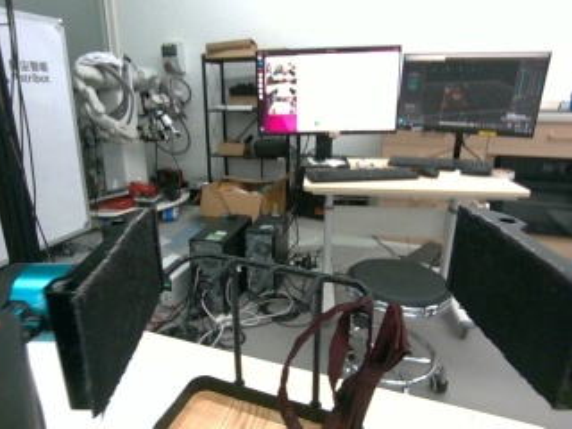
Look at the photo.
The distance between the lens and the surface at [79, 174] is 237cm.
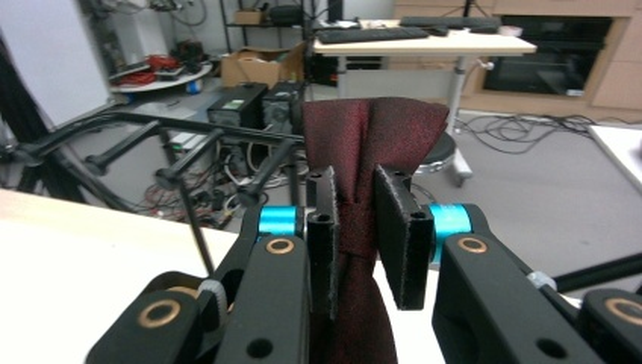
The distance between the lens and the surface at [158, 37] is 267cm.
